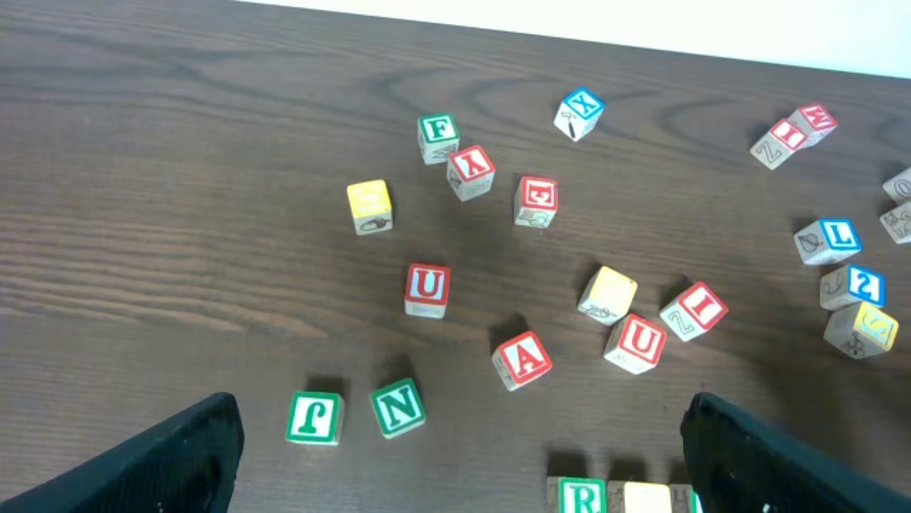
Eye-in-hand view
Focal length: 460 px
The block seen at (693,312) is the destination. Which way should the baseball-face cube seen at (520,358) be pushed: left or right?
right

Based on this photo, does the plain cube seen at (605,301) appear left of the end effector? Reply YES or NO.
NO

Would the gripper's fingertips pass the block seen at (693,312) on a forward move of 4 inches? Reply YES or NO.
NO

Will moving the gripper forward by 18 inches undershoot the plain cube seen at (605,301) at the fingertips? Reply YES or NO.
NO

